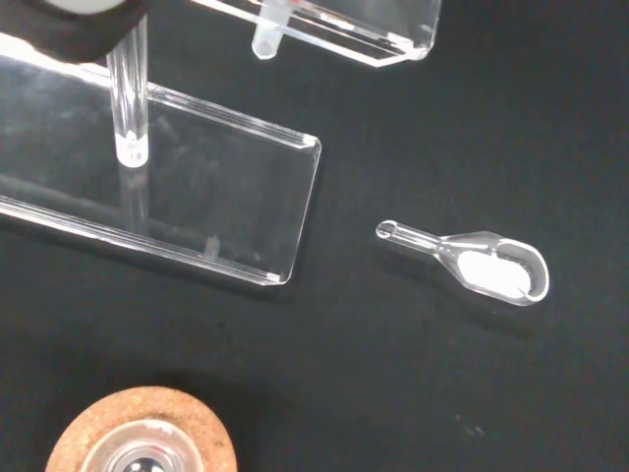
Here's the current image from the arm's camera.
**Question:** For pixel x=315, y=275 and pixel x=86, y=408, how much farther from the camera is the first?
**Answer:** 7.4 centimetres.

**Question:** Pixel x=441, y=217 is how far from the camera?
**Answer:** 36.7 centimetres.

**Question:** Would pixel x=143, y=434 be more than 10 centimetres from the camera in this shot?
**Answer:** Yes.

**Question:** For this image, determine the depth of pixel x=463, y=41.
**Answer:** 42.4 centimetres.

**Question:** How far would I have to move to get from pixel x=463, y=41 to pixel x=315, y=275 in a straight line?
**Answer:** 21.1 centimetres.

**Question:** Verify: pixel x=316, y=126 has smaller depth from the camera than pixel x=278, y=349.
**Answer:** No.

